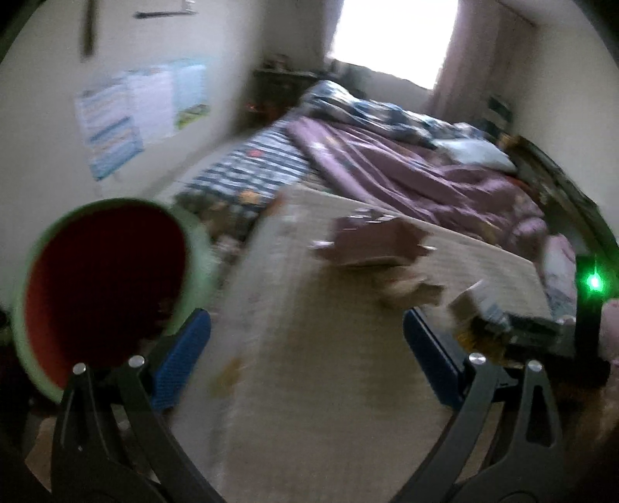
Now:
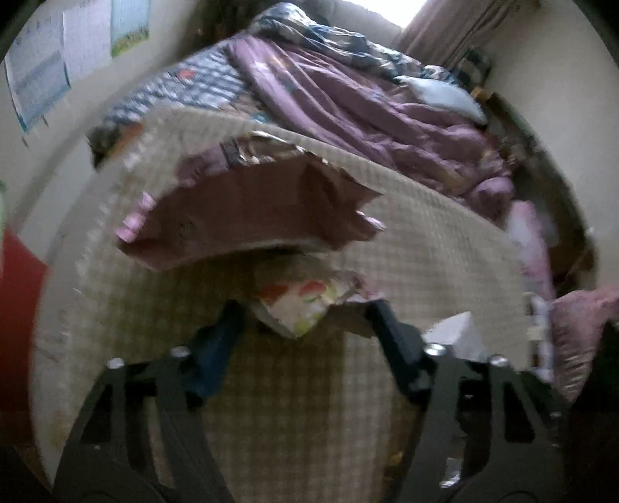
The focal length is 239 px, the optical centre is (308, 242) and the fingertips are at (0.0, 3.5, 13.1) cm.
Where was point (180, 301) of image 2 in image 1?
[331, 289]
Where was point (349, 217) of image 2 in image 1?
[418, 247]
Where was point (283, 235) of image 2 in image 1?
[389, 254]
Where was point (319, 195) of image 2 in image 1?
[405, 237]
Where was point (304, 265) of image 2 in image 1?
[400, 270]
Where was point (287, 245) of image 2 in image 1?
[390, 259]
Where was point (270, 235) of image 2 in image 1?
[383, 254]
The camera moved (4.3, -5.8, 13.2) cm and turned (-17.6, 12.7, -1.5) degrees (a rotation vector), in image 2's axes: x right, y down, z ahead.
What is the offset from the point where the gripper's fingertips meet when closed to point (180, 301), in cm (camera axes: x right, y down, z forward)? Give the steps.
Same point in image 1: (331, 289)
Lens distortion: too large to triangulate
Depth by eye ≈ 11.4 cm
Right of the camera ≈ -7.0 cm
Down from the camera ≈ 3.2 cm
Offset = (right, down, depth) − fingertips = (-7.0, 3.2, 11.4) − (0.0, 3.5, 13.1) = (-7.0, -0.3, -1.7) cm
Between the fingers? no
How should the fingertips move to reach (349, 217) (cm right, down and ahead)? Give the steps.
Same point in image 1: (418, 247)
Lens distortion: small
Corrected for the turn = (418, 247) rotated by (17.6, -12.7, 1.5) degrees = (362, 176)
Parallax in y = 176 − 217 = -41 px
Pixels from centre = 176 − 242 = -66 px
Depth = (focal length × move down − pixels from centre × move ahead) / parallax = (239 × (-5.8) − (-66) × 13.2) / (-41) = (-1386.2 − (-871.2)) / (-41) = -515 / (-41) = 12.6 cm
Right of the camera = (x − centre x) × depth / focal length = (349 − 308) × 12.6 / 239 = 2.2 cm
Down from the camera = (y − centre y) × depth / focal length = (217 − 242) × 12.6 / 239 = -1.3 cm
Offset = (right, down, depth) − fingertips = (2.2, -1.3, 12.6) − (0.0, 3.5, 13.1) = (2.2, -4.8, -0.5) cm
Between the fingers? no
